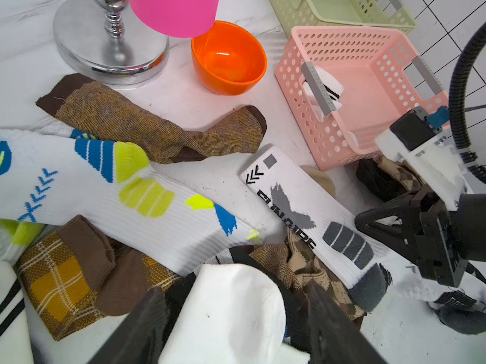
Along its own axes, the gripper should go toward the white striped sock at column 226, row 322 by 0.1 centimeters to the left and 11.7 centimeters down.
From the lens, the white striped sock at column 226, row 322 is about 20.1 centimeters away.
